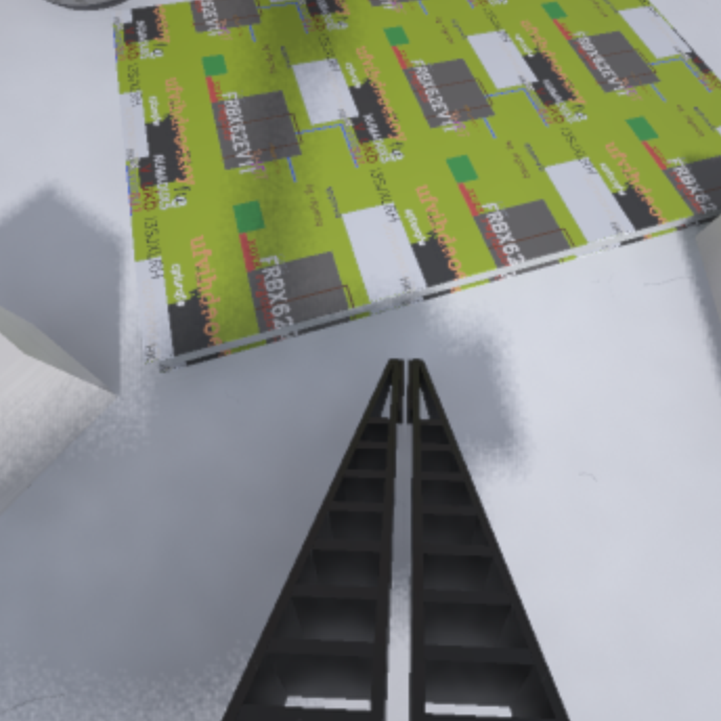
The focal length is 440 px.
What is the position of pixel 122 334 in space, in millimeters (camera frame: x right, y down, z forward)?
(-74, -12, 147)

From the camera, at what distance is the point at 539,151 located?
151 millimetres

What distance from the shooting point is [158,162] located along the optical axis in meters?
0.154

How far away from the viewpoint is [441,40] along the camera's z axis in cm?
17.1

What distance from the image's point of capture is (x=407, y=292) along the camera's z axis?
0.447 ft

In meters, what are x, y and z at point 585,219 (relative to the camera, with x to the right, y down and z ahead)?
(0.080, -0.052, 0.142)

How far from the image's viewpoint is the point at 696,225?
15.2cm

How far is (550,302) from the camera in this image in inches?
5.71

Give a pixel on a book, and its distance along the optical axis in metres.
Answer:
(407, 143), 0.154 metres

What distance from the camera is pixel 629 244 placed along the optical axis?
0.151m

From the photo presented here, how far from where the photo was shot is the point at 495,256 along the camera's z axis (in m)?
0.139
